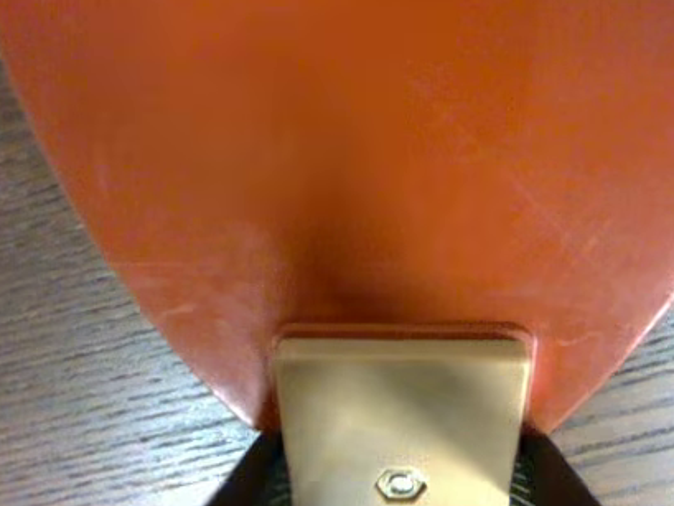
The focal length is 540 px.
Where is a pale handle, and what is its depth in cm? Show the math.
Pixel: (401, 416)
Opposite edges: (284, 435), (519, 435)
Span in pixels = 519 − 284 = 235 px
Actual span ≈ 3.0 cm
Distance = focal length × actual span / span in pixels = 540 × 3.0 / 235 = 6.9 cm
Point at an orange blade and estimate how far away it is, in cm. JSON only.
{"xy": [422, 135], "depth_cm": 6.3}
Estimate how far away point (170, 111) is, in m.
0.063
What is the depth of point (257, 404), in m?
0.078
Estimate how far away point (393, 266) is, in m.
0.069
